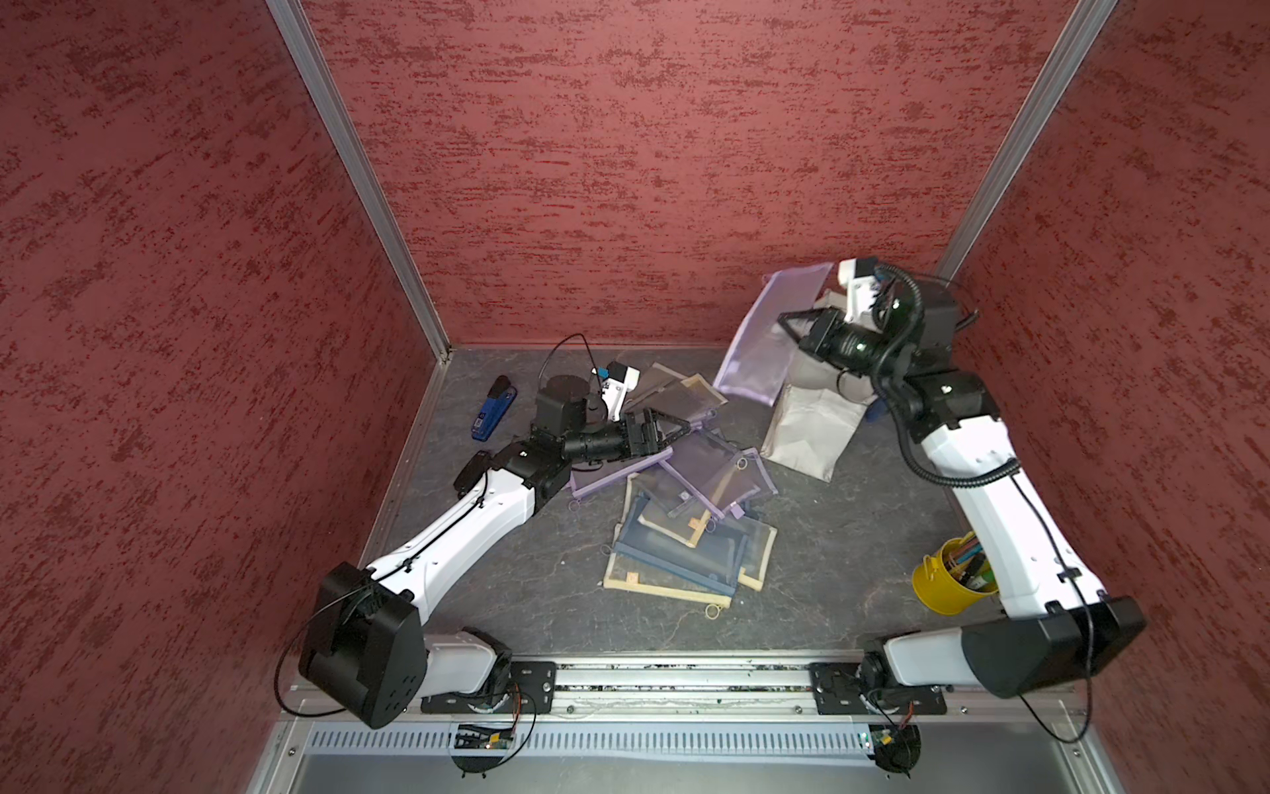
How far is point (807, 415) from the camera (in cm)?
92.0
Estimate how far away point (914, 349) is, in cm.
52.0
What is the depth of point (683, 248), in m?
1.027
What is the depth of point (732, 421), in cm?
109.7
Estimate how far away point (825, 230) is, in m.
1.000
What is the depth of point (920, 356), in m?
0.523
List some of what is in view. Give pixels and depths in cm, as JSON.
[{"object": "blue black stapler", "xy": [501, 392], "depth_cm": 108.1}]
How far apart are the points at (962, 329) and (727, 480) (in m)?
0.524
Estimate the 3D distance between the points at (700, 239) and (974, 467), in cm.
71.1
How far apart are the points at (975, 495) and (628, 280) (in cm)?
81.8
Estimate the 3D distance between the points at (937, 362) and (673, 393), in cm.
62.8
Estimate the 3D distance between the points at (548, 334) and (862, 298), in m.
0.813
